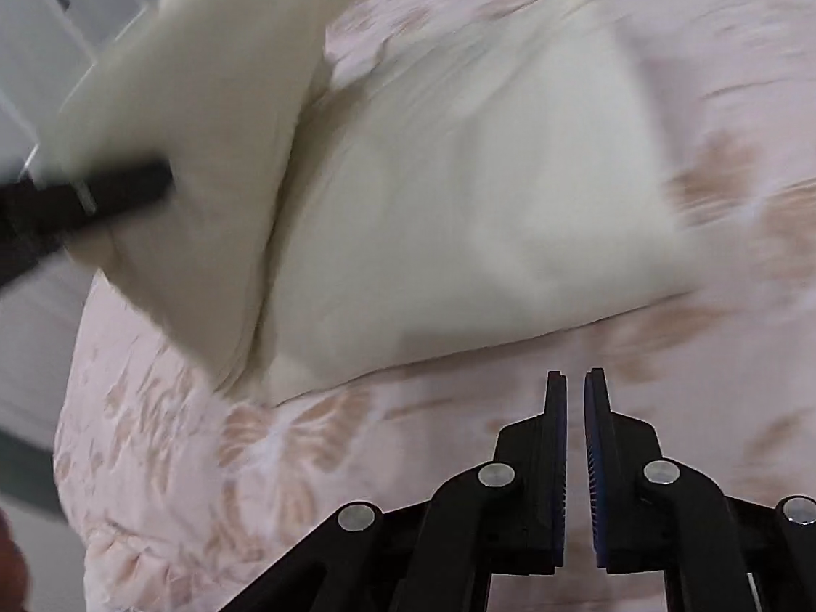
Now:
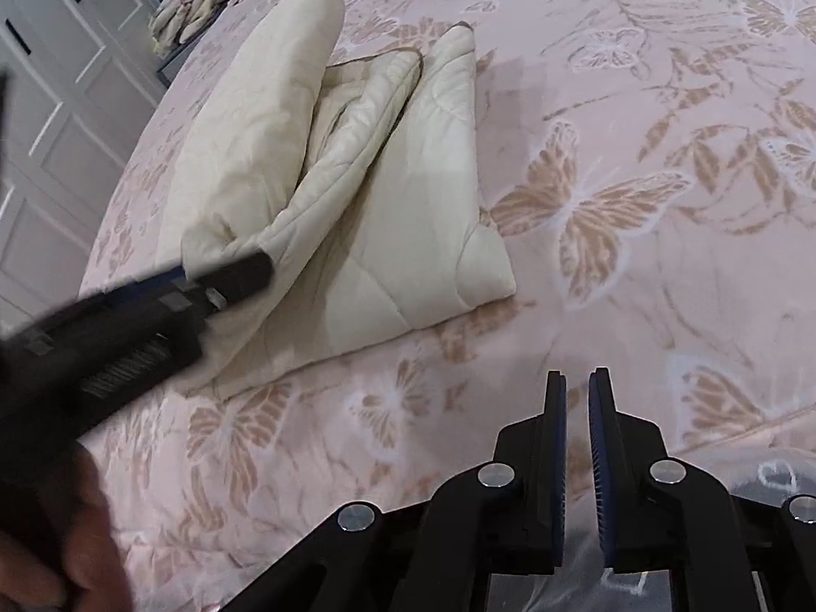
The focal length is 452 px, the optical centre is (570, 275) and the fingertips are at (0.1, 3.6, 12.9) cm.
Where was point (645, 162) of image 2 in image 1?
out of view
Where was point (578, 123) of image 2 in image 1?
[747, 107]
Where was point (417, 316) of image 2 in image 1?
[561, 311]
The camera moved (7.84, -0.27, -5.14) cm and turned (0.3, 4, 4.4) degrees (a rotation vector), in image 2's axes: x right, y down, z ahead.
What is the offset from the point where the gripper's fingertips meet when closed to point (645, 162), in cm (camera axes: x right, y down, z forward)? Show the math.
Match in image 1: out of view, so can't triangulate
Depth ≈ 28.0 cm
Right of the camera ≈ 4.7 cm
Down from the camera ≈ -7.3 cm
From the fingertips = (right, down, depth) - fingertips = (4.7, -7.3, 28.0) - (0.1, 3.6, 12.9) = (4.6, -10.9, 15.1) cm
Between the fingers? no
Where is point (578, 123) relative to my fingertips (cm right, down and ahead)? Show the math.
Match in image 1: (747, 107)
Lens distortion: too large to triangulate
Depth ≈ 31.0 cm
Right of the camera ≈ 0.6 cm
Down from the camera ≈ -10.9 cm
From the fingertips = (right, down, depth) - fingertips = (0.6, -10.9, 31.0) - (0.1, 3.6, 12.9) = (0.5, -14.5, 18.1) cm
Between the fingers? no
